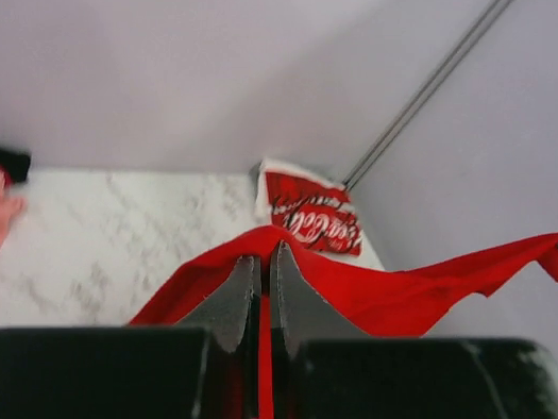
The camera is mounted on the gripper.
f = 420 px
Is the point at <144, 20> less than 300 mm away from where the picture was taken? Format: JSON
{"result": false}

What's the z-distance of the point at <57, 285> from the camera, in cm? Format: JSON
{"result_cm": 67.1}

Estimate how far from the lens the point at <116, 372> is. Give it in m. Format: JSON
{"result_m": 0.032}

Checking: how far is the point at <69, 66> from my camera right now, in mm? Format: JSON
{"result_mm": 649}

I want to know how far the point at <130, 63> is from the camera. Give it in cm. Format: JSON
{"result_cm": 68.4}

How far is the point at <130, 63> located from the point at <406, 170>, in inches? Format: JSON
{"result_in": 28.0}

